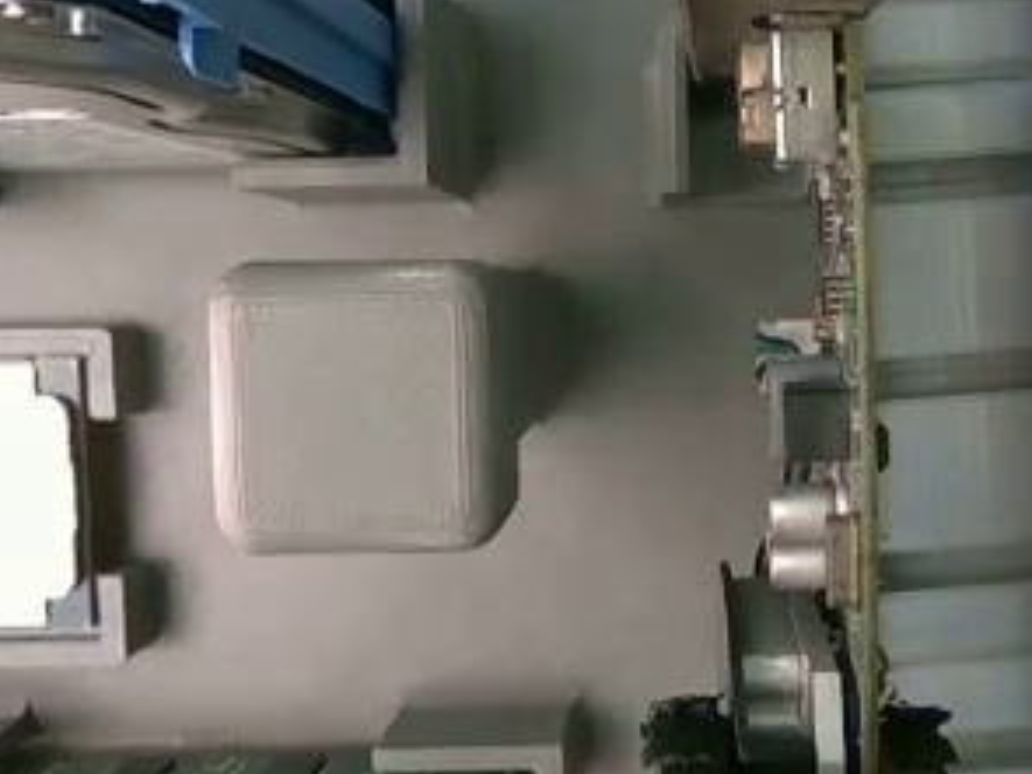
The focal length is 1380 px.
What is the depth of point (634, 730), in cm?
27.9
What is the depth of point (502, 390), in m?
0.14
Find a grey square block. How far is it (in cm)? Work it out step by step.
Position in the image: (369, 418)
Edges: (215, 408), (522, 408)
Apparent span = 522 − 215 = 307 px
True span ≈ 3.0 cm
Depth = focal length × true span ÷ apparent span = 1380 × 3.0 ÷ 307 = 13.5 cm
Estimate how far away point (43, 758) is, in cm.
27.0
